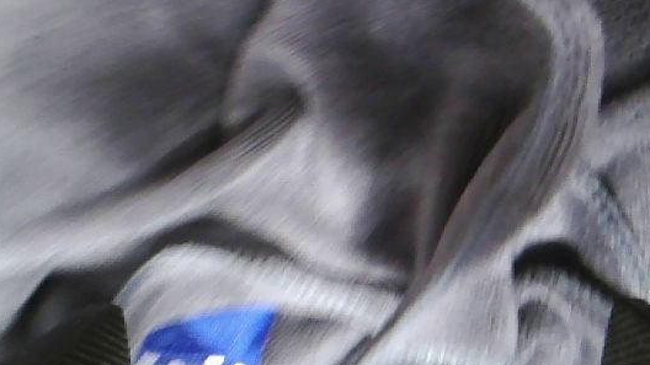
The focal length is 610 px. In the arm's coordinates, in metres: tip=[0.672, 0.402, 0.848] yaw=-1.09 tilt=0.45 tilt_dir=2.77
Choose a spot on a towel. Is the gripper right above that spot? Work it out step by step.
Towel: at (381, 140)
Spot straight below the gripper: (442, 170)
Error right in the image ≈ -0.017 m
Error up in the image ≈ 0.006 m
Image right, in the arm's axes = (cos(yaw), sin(yaw)) = (cos(-1.09), sin(-1.09)) = (0.462, -0.887)
Image up, in the arm's axes = (-sin(yaw), cos(yaw)) = (0.887, 0.462)
Move = error right * image right + error up * image up = -0.017 * (0.462, -0.887) + 0.006 * (0.887, 0.462) = (-0.003, 0.018) m
Goal = tip + move = (0.672, 0.402) + (-0.003, 0.018) = (0.669, 0.420) m
Length of the move = sqrt((-0.003)^2 + 0.018^2) = 0.018 m
Lined up (within 0.02 m)? 0.018 < 0.02, so yes
